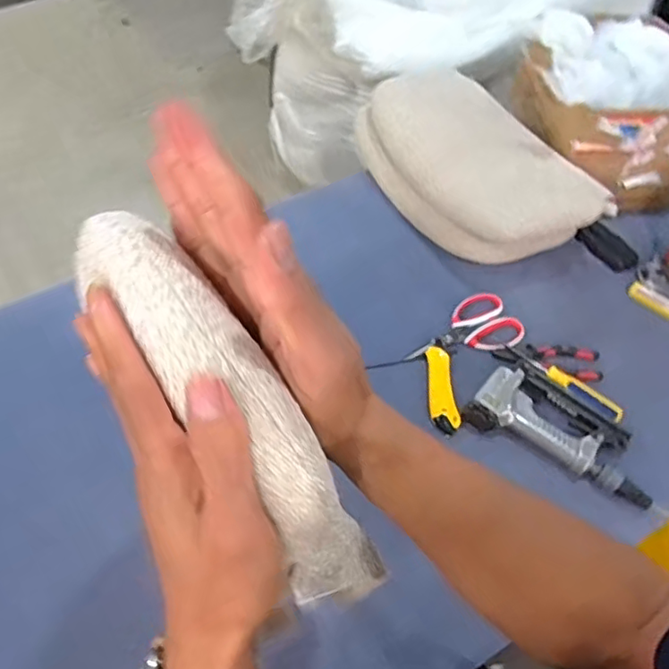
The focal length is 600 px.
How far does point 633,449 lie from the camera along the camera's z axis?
0.933m

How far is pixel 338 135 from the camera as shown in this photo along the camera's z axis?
1869 mm

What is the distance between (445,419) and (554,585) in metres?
0.499

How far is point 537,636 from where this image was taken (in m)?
0.324

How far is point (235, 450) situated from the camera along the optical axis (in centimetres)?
22.4

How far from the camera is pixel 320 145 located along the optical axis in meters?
1.978

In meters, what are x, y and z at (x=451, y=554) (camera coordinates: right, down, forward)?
(0.063, 0.120, 0.315)

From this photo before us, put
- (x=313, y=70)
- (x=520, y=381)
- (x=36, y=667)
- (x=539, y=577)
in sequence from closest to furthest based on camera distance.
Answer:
(x=539, y=577) → (x=36, y=667) → (x=520, y=381) → (x=313, y=70)

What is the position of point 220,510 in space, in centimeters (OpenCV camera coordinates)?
(-4.4, 6.8, 22.2)

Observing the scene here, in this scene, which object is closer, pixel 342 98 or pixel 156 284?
pixel 156 284

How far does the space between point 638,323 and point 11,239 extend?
1897 mm

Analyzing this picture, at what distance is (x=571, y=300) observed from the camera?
3.305 feet

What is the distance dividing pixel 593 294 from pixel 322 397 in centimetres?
87.4

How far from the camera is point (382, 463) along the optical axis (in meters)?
0.294

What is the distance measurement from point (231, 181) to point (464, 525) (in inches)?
7.95

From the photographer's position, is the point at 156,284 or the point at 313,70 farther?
the point at 313,70

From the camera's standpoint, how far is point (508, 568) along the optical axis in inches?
12.27

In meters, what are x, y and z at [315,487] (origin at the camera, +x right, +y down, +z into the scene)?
(-0.008, 0.061, 0.232)

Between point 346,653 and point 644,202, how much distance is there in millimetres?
911

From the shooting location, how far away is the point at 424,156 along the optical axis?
3.395 feet

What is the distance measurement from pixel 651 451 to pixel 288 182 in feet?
5.613

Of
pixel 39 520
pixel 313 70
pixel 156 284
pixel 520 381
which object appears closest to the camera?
pixel 156 284
